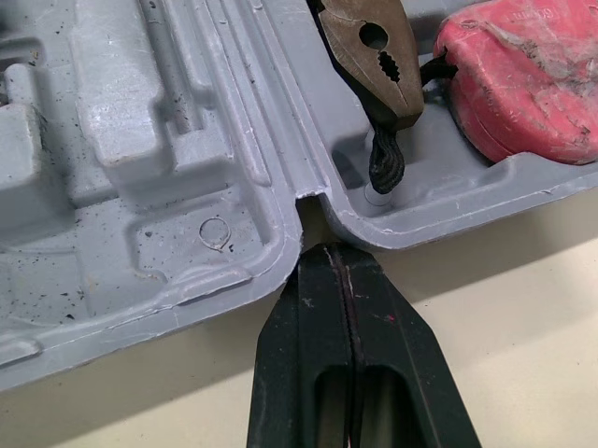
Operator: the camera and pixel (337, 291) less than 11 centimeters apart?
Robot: Yes
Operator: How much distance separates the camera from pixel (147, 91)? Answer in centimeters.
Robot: 9.3 centimeters
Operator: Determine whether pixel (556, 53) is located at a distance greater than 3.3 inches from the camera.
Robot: Yes
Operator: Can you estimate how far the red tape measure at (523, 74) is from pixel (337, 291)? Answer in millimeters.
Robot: 82 millimeters
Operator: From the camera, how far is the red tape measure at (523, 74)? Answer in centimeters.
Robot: 10.2 centimeters
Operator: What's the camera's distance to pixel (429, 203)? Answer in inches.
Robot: 3.6 inches
